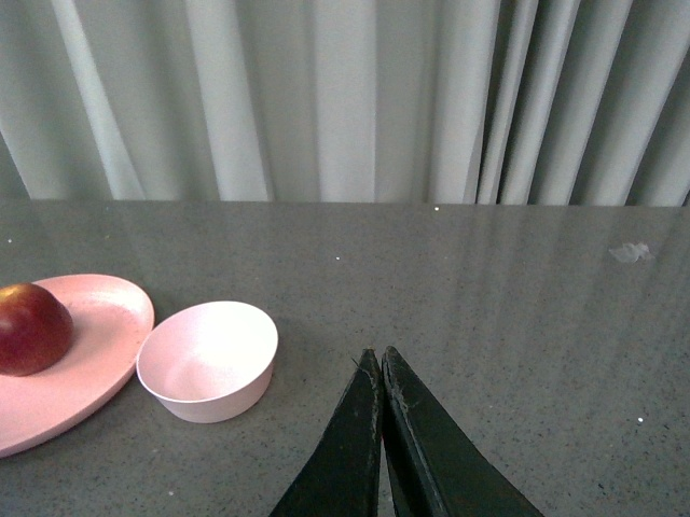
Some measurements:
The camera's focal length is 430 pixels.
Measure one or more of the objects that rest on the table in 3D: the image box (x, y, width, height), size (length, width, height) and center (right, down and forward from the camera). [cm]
pink bowl: [136, 302, 142, 121]; [12.0, 11.4, 4.1]; [-11.7, 9.4, 38.7] cm

